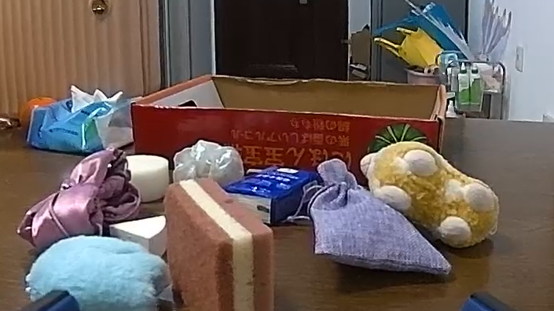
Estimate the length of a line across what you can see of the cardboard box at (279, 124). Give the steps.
Physical size ≈ 32.3 cm
Opposite edges: (132, 117), (441, 132)
Size in the image = √((441 - 132)² + (132 - 117)²) = 309 px
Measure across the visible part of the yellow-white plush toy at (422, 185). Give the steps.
Physical size ≈ 11.2 cm
Opposite edges: (372, 153), (493, 232)
Size in the image = √((493 - 372)² + (232 - 153)²) = 145 px
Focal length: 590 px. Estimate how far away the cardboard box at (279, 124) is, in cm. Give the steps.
Distance = focal length · physical size / size in the image = 590 · 32.3 / 309 = 61.7 cm
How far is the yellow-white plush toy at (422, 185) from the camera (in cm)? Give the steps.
Distance = focal length · physical size / size in the image = 590 · 11.2 / 145 = 45.6 cm
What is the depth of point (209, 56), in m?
5.11
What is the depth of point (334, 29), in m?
4.96
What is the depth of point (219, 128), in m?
0.60
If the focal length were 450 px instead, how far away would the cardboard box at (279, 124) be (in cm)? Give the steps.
Distance = focal length · physical size / size in the image = 450 · 32.3 / 309 = 47.0 cm
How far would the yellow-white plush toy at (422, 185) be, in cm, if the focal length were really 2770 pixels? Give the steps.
Distance = focal length · physical size / size in the image = 2770 · 11.2 / 145 = 214.0 cm
